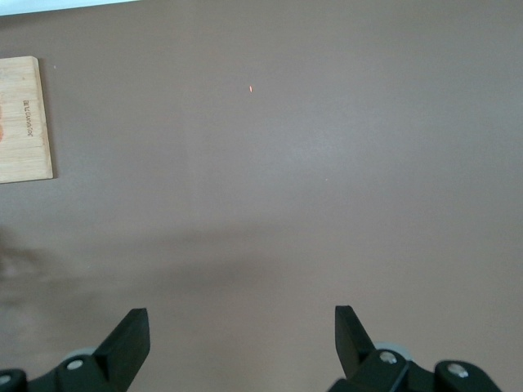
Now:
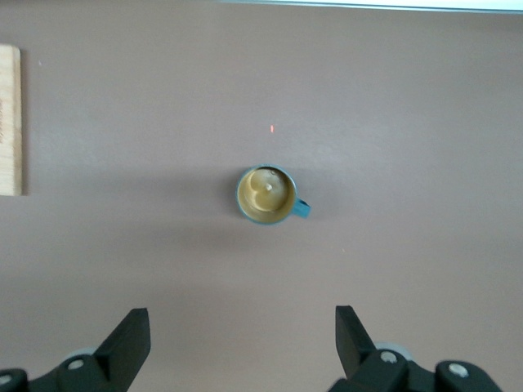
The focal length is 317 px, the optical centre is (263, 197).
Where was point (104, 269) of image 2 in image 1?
[129, 230]
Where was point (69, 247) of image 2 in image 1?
[98, 216]
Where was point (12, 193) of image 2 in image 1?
[45, 176]
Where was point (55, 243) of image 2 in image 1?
[85, 214]
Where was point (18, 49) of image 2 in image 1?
[36, 58]
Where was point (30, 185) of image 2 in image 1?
[59, 169]
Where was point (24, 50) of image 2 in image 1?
[41, 58]
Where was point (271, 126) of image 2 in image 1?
[250, 87]
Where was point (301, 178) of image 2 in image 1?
[281, 125]
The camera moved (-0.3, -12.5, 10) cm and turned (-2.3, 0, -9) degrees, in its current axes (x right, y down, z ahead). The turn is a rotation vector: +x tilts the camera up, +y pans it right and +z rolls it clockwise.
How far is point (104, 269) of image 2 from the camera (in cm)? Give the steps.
Match in image 1: (129, 230)
Lens distortion: small
Corrected for the turn = (129, 230) rotated by (2.3, 0, 9) degrees = (127, 196)
Disparity in y = 196 - 269 = -73 px
Pixels from centre = 196 - 197 = -1 px
Depth = (focal length * move down - pixels from centre * move ahead) / disparity = (317 * (-12.5) - (-1) * 10) / (-73) = (-3962.5 - (-10)) / (-73) = -3952.5 / (-73) = 54.1 cm
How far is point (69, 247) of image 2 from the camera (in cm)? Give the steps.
Match in image 1: (98, 216)
Lens distortion: small
Corrected for the turn = (98, 216) rotated by (2.3, 0, 9) degrees = (98, 177)
Disparity in y = 177 - 247 = -70 px
Pixels from centre = 177 - 197 = -20 px
Depth = (focal length * move down - pixels from centre * move ahead) / disparity = (317 * (-12.5) - (-20) * 10) / (-70) = (-3962.5 - (-200)) / (-70) = -3762.5 / (-70) = 53.8 cm
